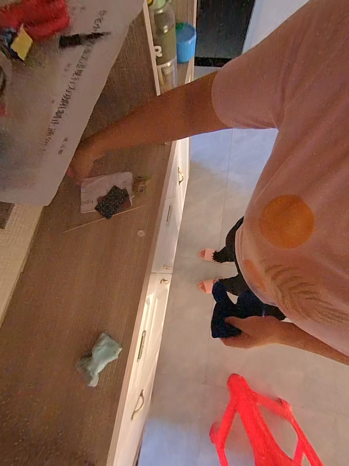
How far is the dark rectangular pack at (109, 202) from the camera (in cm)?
45.9
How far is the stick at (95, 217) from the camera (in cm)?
44.4
